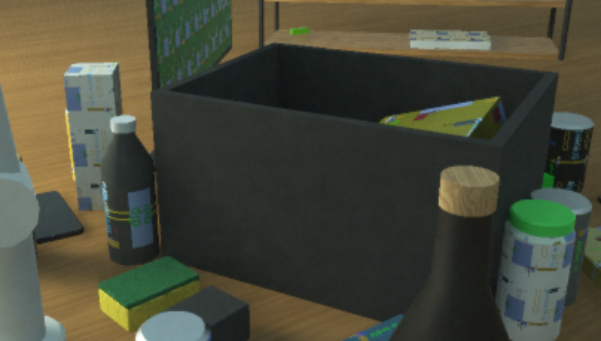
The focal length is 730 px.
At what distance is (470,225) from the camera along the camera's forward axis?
39.3 cm

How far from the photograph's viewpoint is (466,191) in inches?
15.19

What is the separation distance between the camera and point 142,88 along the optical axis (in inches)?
65.60

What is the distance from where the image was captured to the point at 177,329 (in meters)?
0.511

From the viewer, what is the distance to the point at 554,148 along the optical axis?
1097mm

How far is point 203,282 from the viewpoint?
0.872 metres

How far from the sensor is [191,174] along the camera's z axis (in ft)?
2.807

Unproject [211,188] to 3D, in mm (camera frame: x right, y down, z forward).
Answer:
(-104, 21, 848)

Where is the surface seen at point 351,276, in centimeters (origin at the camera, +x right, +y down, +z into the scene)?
(5.5, 11.5, 79.9)

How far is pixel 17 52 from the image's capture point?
2.007 m

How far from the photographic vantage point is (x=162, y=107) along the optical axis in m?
0.841
